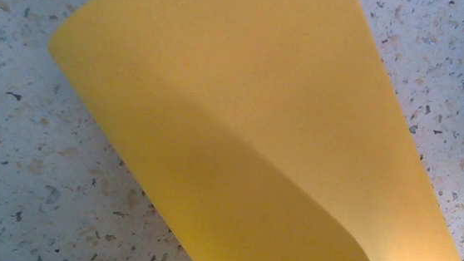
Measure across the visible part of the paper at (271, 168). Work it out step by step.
Physical span ≈ 8.7 cm
Edges: (175, 233), (392, 87)
Span in the image = √((392 − 175)² + (233 − 87)²) = 262 px
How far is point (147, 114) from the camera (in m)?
0.086
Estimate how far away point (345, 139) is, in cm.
10.0
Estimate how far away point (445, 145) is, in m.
0.128
